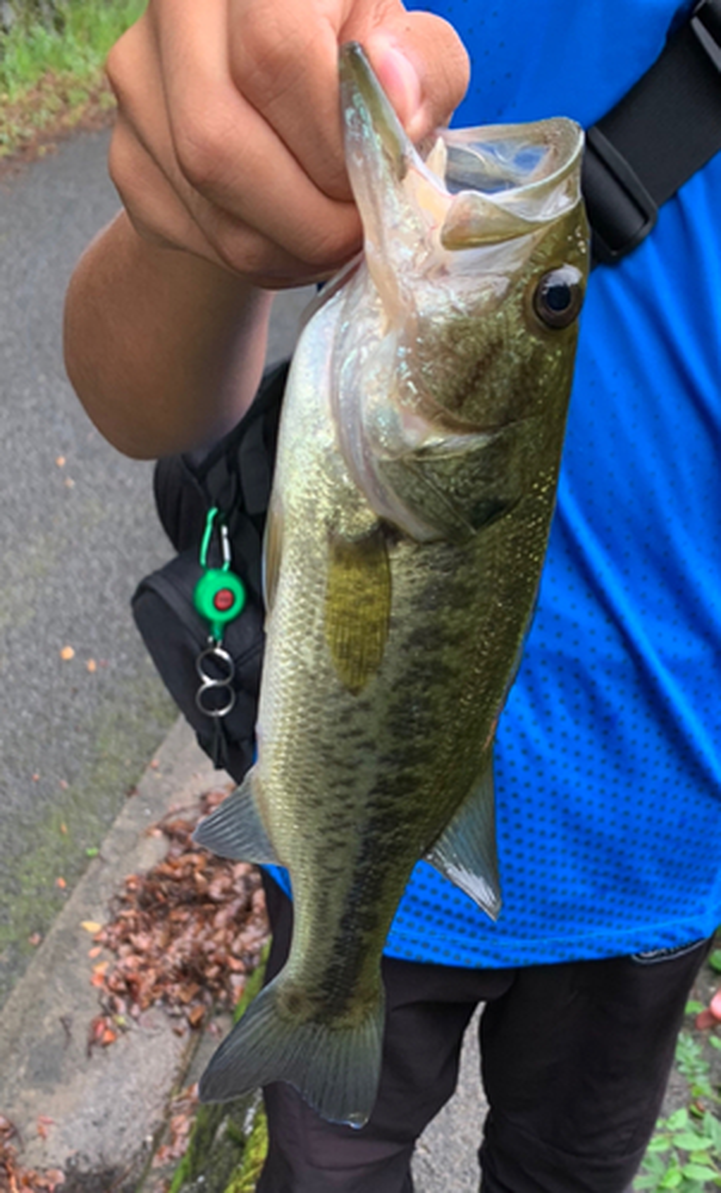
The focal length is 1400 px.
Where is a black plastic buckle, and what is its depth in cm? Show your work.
Location: (614, 201)
Endpoints: (595, 127), (626, 254)
Size in pixels = sqrt((626 - 595)^2 + (254 - 127)^2) = 131 px
Physical size: about 4.5 cm
Distance from the camera = focal length * physical size / size in pixels = 1400 * 4.5 / 131 = 48.1 cm
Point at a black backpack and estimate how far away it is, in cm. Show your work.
Location: (170, 592)
Endpoints: (213, 759), (275, 368)
Size in pixels = sqrt((275 - 213)^2 + (759 - 368)^2) = 396 px
Physical size: about 16.6 cm
Distance from the camera = focal length * physical size / size in pixels = 1400 * 16.6 / 396 = 58.7 cm
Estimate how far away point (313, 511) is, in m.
0.438
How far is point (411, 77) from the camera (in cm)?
37.5
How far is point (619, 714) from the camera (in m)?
0.557
